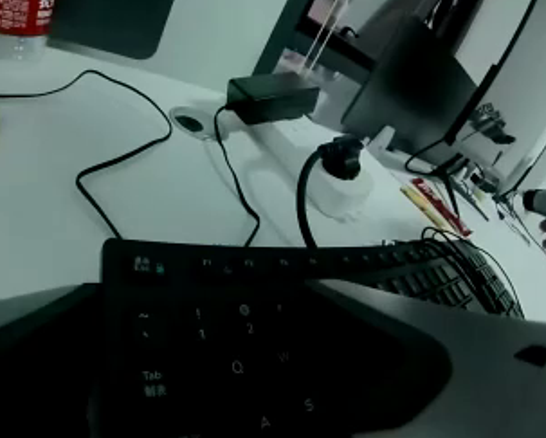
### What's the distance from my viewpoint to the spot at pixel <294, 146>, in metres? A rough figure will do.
Approximately 0.26m.

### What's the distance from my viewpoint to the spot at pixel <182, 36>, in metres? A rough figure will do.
Approximately 0.43m.

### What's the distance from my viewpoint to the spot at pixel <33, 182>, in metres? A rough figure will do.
Approximately 0.11m.

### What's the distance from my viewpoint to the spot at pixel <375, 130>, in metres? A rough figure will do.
Approximately 0.53m.

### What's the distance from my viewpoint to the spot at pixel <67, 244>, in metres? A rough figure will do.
Approximately 0.10m.

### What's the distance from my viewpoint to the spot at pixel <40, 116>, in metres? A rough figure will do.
Approximately 0.14m.

